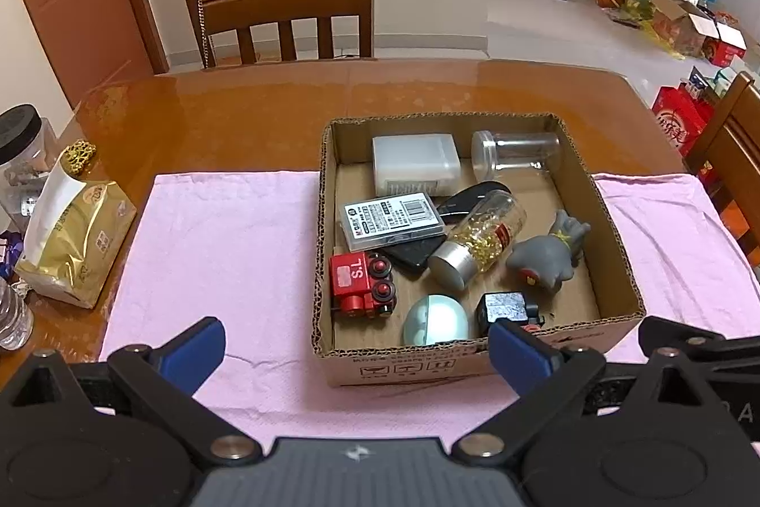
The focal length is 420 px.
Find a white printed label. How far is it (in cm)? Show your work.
Position in the image: (376, 217)
Endpoints: (348, 223), (431, 208)
Span in pixels = √((431 - 348)² + (223 - 208)²) = 84 px
Actual span ≈ 7.7 cm
Distance from the camera = focal length × actual span / span in pixels = 420 × 7.7 / 84 = 38.5 cm
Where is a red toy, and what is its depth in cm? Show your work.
Position in the image: (363, 287)
Endpoints: (361, 251), (364, 315)
Span in pixels = √((364 - 361)² + (315 - 251)²) = 64 px
Actual span ≈ 5.1 cm
Distance from the camera = focal length × actual span / span in pixels = 420 × 5.1 / 64 = 33.5 cm
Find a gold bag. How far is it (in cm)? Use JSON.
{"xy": [76, 231], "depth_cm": 36.0}
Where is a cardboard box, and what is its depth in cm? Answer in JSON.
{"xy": [596, 307], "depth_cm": 33.5}
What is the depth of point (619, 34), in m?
2.35
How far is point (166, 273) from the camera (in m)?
0.40
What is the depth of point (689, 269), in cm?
35.9
